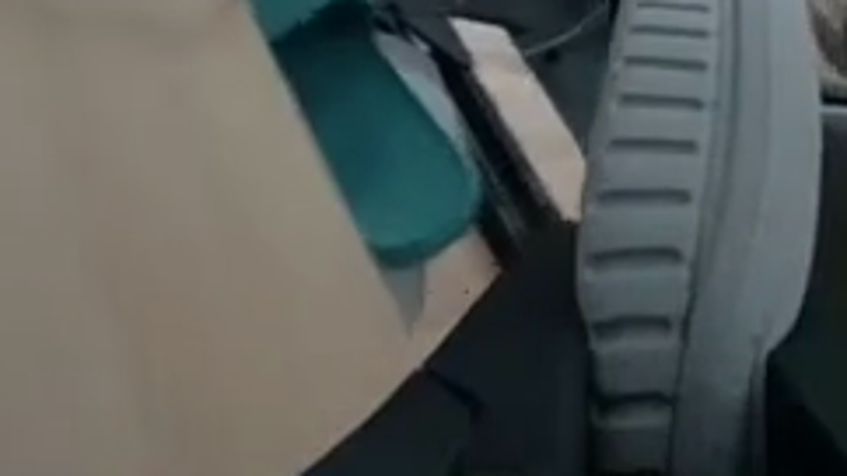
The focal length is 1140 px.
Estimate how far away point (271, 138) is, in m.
0.450
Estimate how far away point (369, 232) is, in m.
0.588
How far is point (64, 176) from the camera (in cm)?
36.1
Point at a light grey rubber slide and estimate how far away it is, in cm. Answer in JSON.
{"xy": [701, 208], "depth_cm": 8.8}
